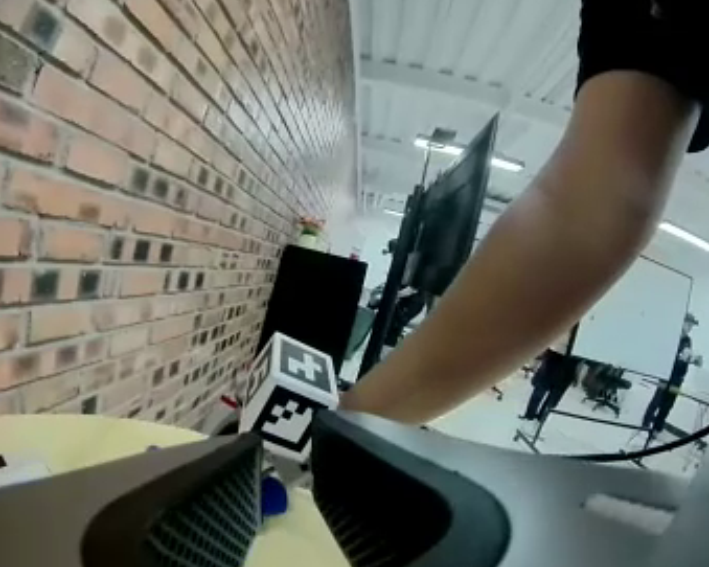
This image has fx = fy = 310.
With the spot at pixel (84, 95) set to zero depth, the spot at pixel (454, 11) sits at 61.3 in.
Straight-line distance, the spot at pixel (369, 547) to the spot at pixel (84, 95): 19.9 in.
From the viewpoint of this photo, the spot at pixel (369, 547) is 3.1 in away.
The distance from the camera to the spot at pixel (101, 176) exceeds that to the spot at pixel (279, 448) by 3.9 in.
Looking through the camera, the spot at pixel (344, 139) is about 98.3 in away.
The spot at pixel (375, 195) appears at a camera distance of 172.6 in.
The distance separating the spot at pixel (375, 195) and the spot at pixel (454, 11) is roughly 105.9 in.
